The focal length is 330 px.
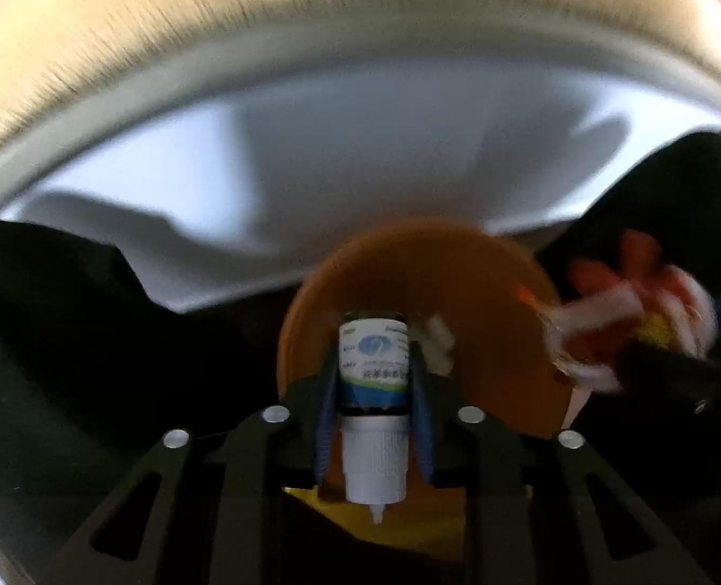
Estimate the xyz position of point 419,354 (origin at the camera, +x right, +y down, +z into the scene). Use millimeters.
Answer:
(20, 21, 108)

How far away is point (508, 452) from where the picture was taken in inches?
2.51

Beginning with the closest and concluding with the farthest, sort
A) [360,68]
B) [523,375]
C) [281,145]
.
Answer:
[360,68]
[281,145]
[523,375]

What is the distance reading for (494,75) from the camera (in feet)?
0.444

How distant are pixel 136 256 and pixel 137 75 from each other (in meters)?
0.207

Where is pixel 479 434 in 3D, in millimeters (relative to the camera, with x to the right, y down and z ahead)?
(28, 35, 71)

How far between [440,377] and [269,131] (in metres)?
0.139

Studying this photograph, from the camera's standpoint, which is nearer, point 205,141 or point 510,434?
point 510,434

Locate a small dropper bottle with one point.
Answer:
[376, 441]

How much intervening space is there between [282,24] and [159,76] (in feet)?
0.141

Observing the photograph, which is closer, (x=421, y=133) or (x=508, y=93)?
(x=508, y=93)

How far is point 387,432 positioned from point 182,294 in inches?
13.48

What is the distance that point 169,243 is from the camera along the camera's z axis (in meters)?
0.231

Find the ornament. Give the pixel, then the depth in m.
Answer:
[614,318], 0.088 m

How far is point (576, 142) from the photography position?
0.725 feet

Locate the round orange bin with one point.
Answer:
[496, 302]

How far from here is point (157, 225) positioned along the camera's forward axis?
0.200 metres

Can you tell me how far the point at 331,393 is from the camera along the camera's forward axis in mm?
97

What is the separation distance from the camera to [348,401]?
101 millimetres

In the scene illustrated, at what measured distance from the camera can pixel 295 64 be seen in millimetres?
94
